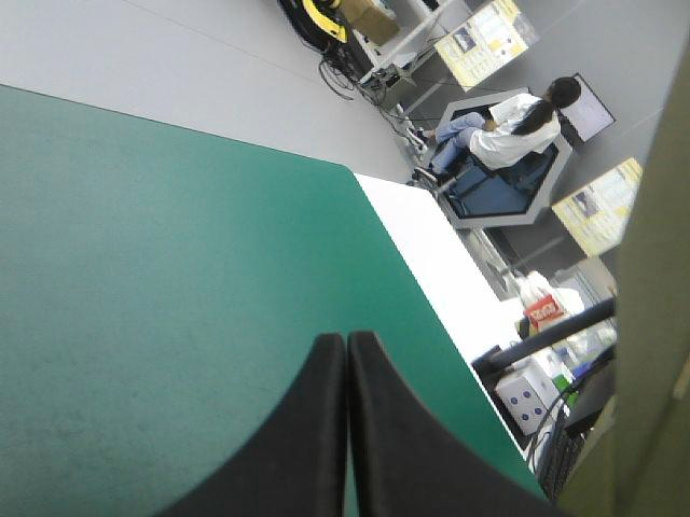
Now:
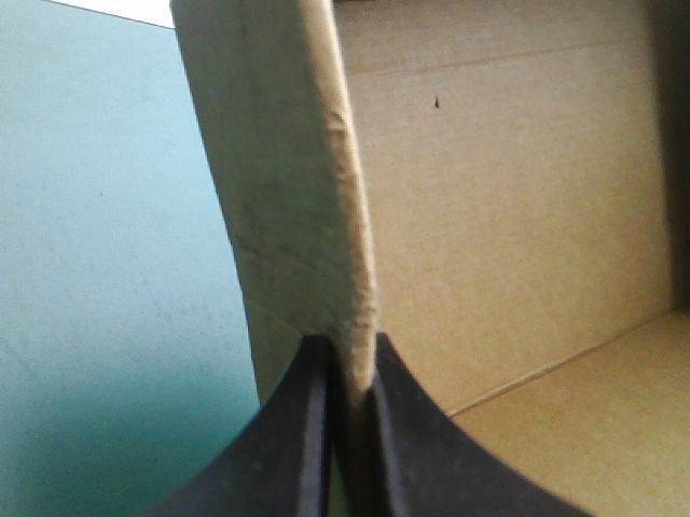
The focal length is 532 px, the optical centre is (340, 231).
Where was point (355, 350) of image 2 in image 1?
moved
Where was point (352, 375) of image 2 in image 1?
moved
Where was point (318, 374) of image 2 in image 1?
on the gripper
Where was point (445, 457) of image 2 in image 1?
on the gripper
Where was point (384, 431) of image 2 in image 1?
on the gripper
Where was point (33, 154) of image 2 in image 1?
out of view
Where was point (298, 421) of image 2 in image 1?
on the gripper
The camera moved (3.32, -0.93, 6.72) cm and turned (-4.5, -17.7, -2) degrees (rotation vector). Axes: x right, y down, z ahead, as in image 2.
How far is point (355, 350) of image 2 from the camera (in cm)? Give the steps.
Match in image 1: it moved, so can't triangulate
Depth by eye ≈ 9.7 cm
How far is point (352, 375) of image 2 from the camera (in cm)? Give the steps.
Match in image 1: it moved, so can't triangulate
Depth by eye ≈ 9.7 cm
